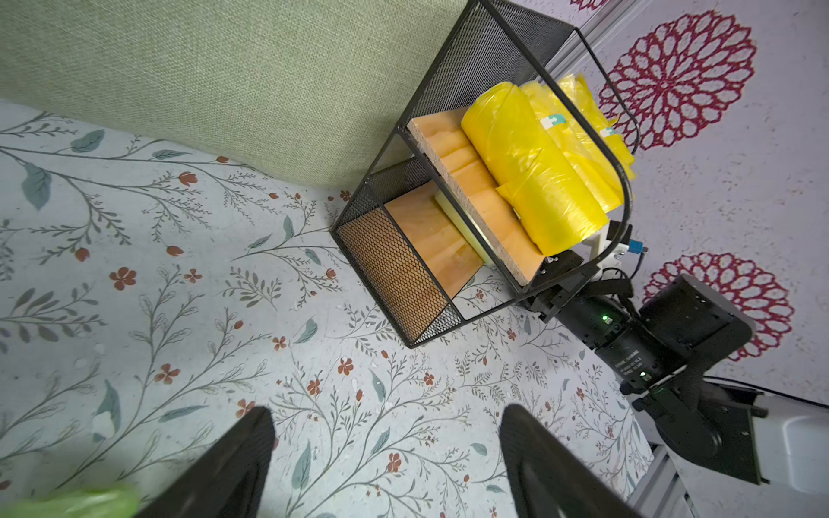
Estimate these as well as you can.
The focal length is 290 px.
Which direction in the camera image, right or left, would you advise sending the gripper so it ends up nearer the yellow roll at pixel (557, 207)? Right
Between the yellow roll and the image centre, which has the larger pixel x-coordinate, the centre or the object? The object
To make the centring error on the green cushion at pixel (280, 85) worse, should the camera be rotated right or left? Right
